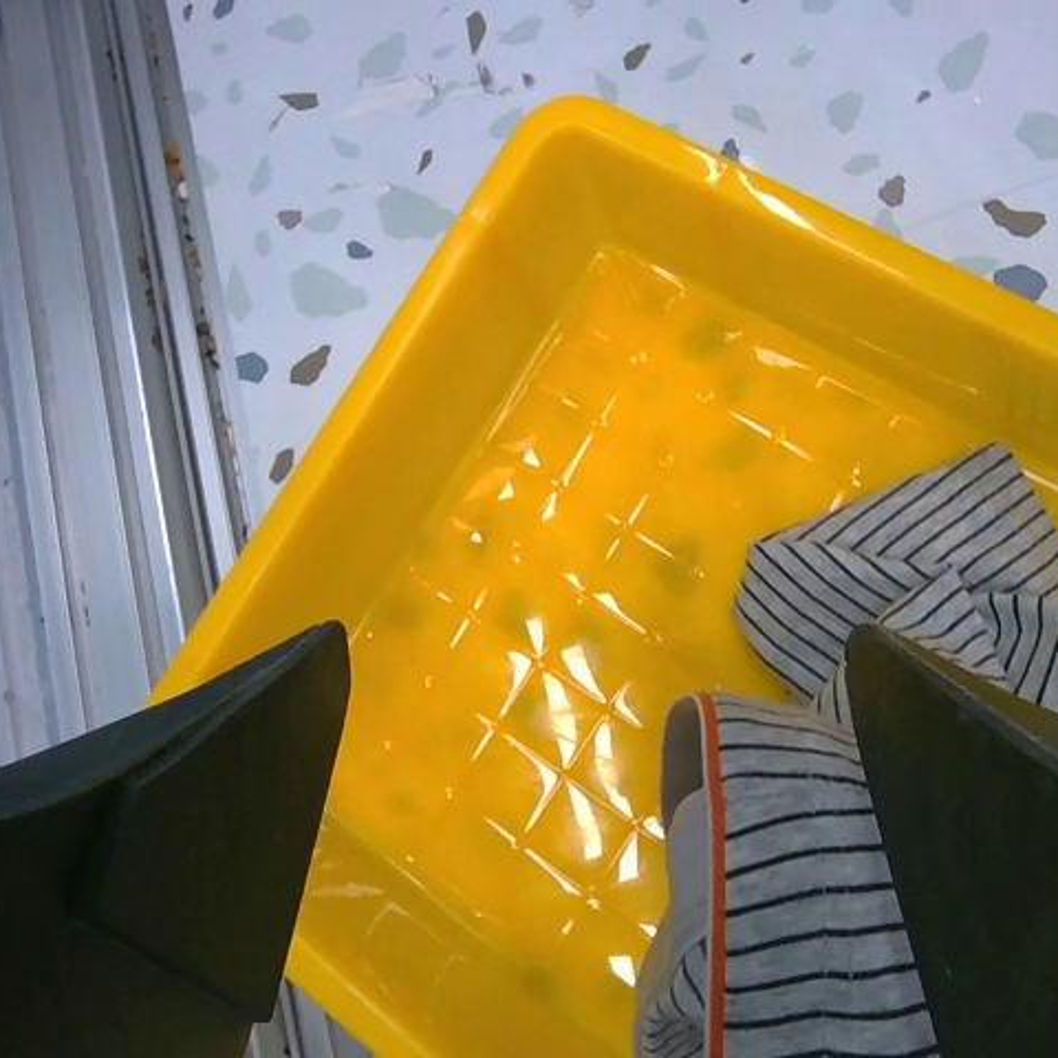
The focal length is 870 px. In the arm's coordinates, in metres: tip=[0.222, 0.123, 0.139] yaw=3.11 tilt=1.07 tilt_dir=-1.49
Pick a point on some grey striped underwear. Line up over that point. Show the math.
Grey striped underwear: at (779, 957)
Going straight down, the gripper lands at: (687, 672)
Offset right in the picture ≈ 0.030 m
Offset up in the picture ≈ -0.053 m
Picture right, in the arm's axes = (cos(yaw), sin(yaw)) = (cos(3.11), sin(3.11)) = (-1.000, 0.032)
Picture up, in the arm's axes = (-sin(yaw), cos(yaw)) = (-0.032, -1.000)
Move = offset right * picture right + offset up * picture up = 0.030 * (-1.000, 0.032) + (-0.053) * (-0.032, -1.000) = (-0.028, 0.054) m
New position = tip + move = (0.222, 0.123) + (-0.028, 0.054) = (0.194, 0.177) m
Distance to move = sqrt((-0.028)^2 + 0.054^2) = 0.061 m
Already lined up (within 0.02 m)? 0.061 >= 0.02, so no
